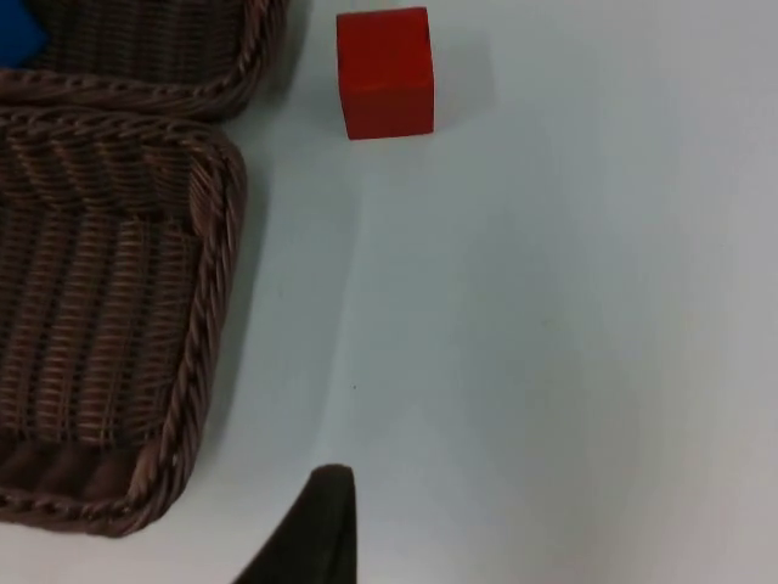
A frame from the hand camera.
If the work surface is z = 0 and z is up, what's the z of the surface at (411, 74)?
4.9 centimeters.

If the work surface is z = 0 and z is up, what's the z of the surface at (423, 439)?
0.0 centimeters.

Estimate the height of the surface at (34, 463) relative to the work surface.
3.1 centimeters.

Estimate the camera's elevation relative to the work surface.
37.7 centimeters.

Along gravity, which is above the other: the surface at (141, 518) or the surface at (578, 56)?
The surface at (141, 518).

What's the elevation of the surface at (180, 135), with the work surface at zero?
6.8 centimeters.

